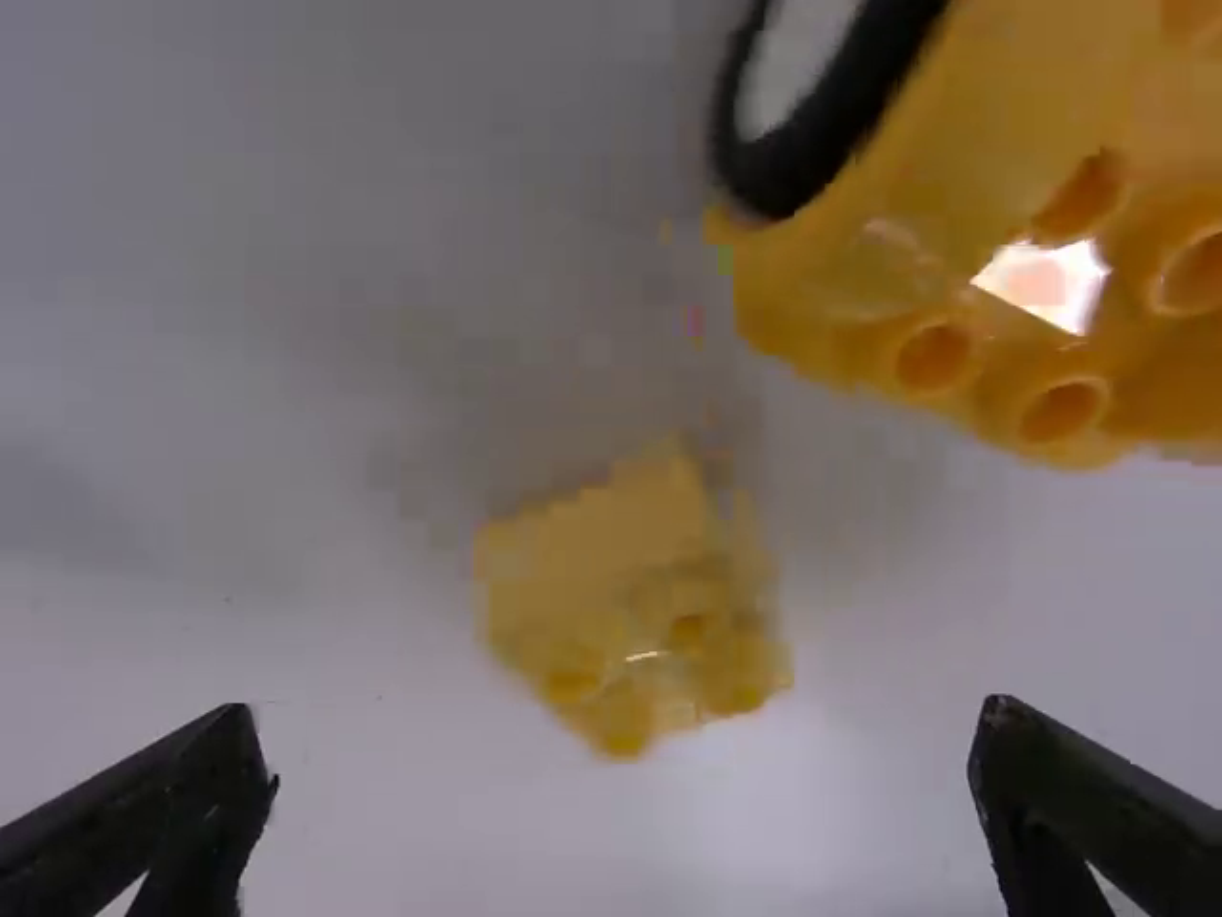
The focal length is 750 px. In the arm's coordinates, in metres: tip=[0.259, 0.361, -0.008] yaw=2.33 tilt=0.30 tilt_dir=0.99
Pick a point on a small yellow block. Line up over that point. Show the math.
Small yellow block: pixel (621, 600)
Spot straight below the gripper: (614, 694)
Error right in the picture ≈ 0.002 m
Error up in the picture ≈ 0.013 m
Picture right, in the arm's axes = (cos(yaw), sin(yaw)) = (cos(2.33), sin(2.33)) = (-0.688, 0.725)
Picture up, in the arm's axes = (-sin(yaw), cos(yaw)) = (-0.725, -0.688)
Move = error right * picture right + error up * picture up = 0.002 * (-0.688, 0.725) + 0.013 * (-0.725, -0.688) = (-0.011, -0.007) m
New position = tip + move = (0.259, 0.361) + (-0.011, -0.007) = (0.248, 0.354) m
Length of the move = sqrt((-0.011)^2 + (-0.007)^2) = 0.013 m
Lined up before moving (within 0.02 m)? 0.013 < 0.02, so yes
